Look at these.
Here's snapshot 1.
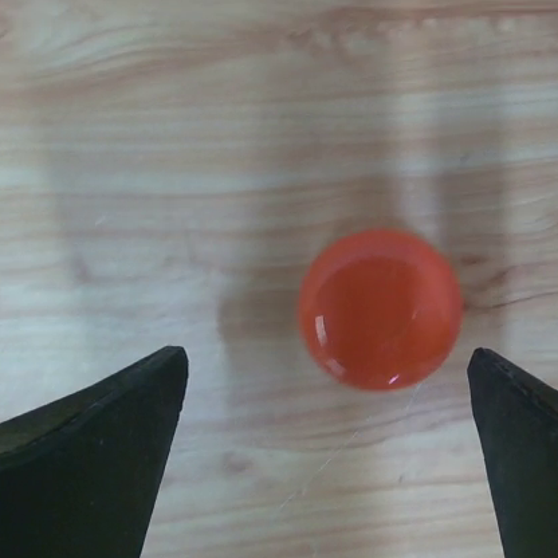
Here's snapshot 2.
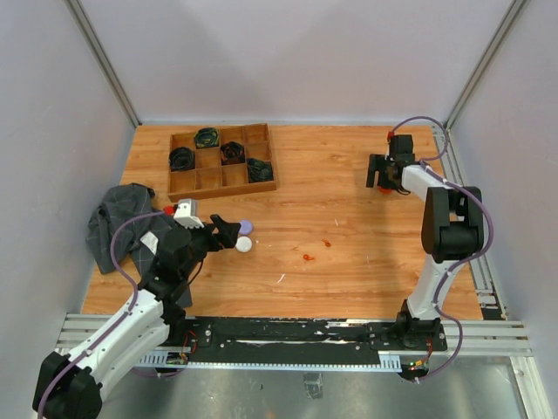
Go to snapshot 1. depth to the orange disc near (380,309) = 0.149 m
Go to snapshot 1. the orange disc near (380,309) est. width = 0.049 m
